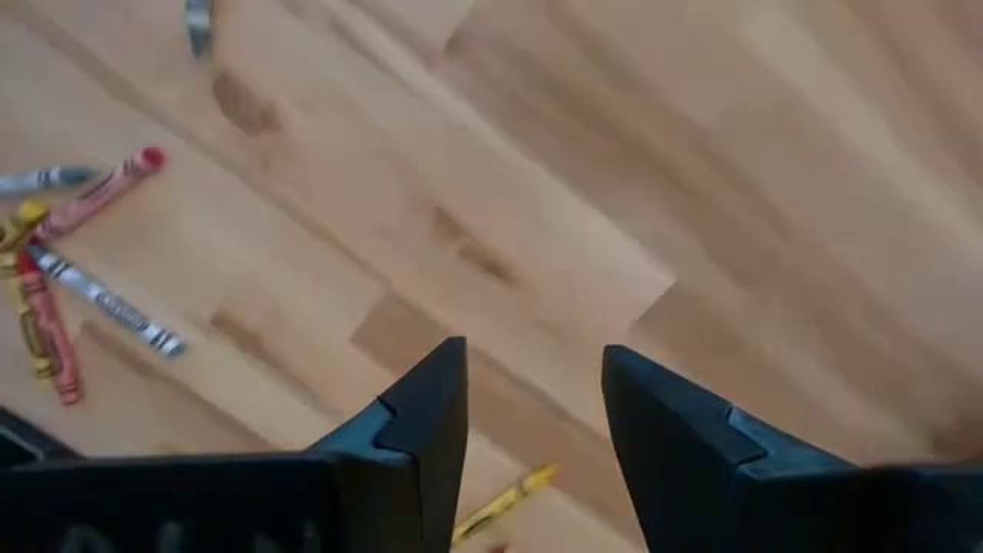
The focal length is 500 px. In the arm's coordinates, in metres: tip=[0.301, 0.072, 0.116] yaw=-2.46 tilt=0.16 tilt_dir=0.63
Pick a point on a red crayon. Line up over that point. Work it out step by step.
Red crayon: at (66, 217)
Spot straight below the gripper: (568, 223)
Error right in the picture: about -0.249 m
Error up in the picture: about -0.003 m
Picture right, in the arm's axes = (cos(yaw), sin(yaw)) = (cos(-2.46), sin(-2.46)) = (-0.777, -0.630)
Picture up, in the arm's axes = (-sin(yaw), cos(yaw)) = (0.630, -0.777)
Move = error right * picture right + error up * picture up = -0.249 * (-0.777, -0.630) + (-0.003) * (0.630, -0.777) = (0.192, 0.159) m
Goal = tip + move = (0.301, 0.072) + (0.192, 0.159) = (0.493, 0.231) m
Distance to move = sqrt(0.192^2 + 0.159^2) = 0.249 m
Lined up before moving (within 0.02 m)? 0.249 >= 0.02, so no
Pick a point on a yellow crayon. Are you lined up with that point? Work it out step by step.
Yellow crayon: at (538, 478)
Spot straight below the gripper: (568, 223)
Error right in the picture: about -0.009 m
Error up in the picture: about -0.145 m
Picture right, in the arm's axes = (cos(yaw), sin(yaw)) = (cos(-2.46), sin(-2.46)) = (-0.777, -0.630)
Picture up, in the arm's axes = (-sin(yaw), cos(yaw)) = (0.630, -0.777)
Move = error right * picture right + error up * picture up = -0.009 * (-0.777, -0.630) + (-0.145) * (0.630, -0.777) = (-0.084, 0.118) m
Goal = tip + move = (0.301, 0.072) + (-0.084, 0.118) = (0.217, 0.190) m
Distance to move = sqrt((-0.084)^2 + 0.118^2) = 0.145 m
Lined up (within 0.02 m)? 0.145 >= 0.02, so no
